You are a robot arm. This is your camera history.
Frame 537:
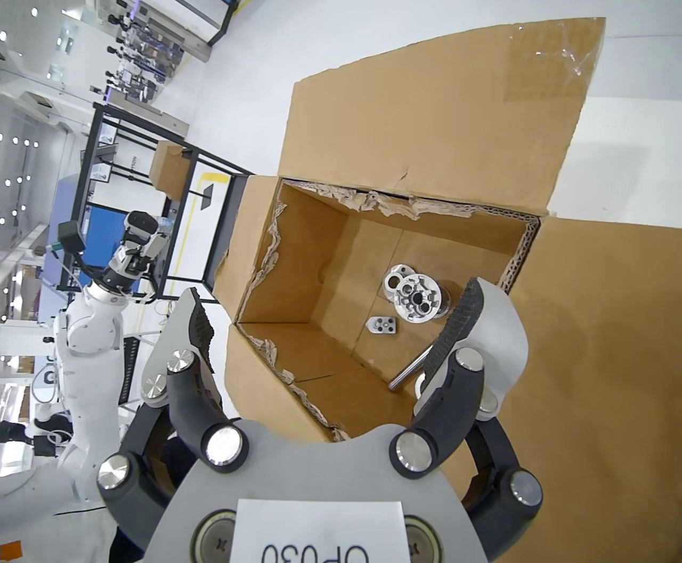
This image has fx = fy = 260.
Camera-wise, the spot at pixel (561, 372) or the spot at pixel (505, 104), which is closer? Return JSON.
{"answer": "spot at pixel (561, 372)"}
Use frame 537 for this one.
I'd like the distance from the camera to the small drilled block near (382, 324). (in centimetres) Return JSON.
{"answer_cm": 38.7}
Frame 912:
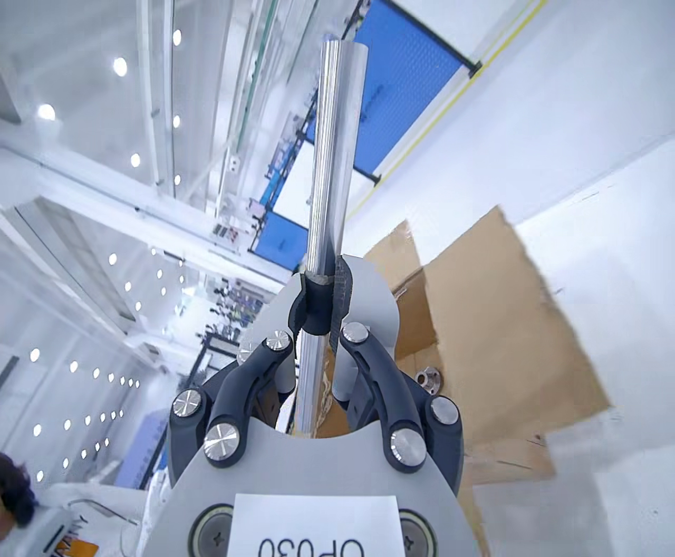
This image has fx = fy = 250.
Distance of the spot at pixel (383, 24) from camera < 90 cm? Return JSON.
{"answer": false}
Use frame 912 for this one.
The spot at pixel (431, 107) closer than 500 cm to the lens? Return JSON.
{"answer": true}
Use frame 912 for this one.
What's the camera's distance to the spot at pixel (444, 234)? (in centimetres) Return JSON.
{"answer_cm": 161.8}
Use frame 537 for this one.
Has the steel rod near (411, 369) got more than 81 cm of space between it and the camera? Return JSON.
{"answer": false}
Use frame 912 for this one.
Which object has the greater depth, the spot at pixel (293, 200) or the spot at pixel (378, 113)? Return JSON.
{"answer": "spot at pixel (293, 200)"}
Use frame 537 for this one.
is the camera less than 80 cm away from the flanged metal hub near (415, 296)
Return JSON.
{"answer": true}
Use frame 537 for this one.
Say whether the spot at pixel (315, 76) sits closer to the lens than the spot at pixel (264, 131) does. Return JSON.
{"answer": true}
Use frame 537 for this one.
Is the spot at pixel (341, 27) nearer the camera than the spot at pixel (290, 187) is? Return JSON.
{"answer": false}
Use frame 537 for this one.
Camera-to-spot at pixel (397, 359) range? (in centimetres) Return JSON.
{"answer_cm": 36.9}
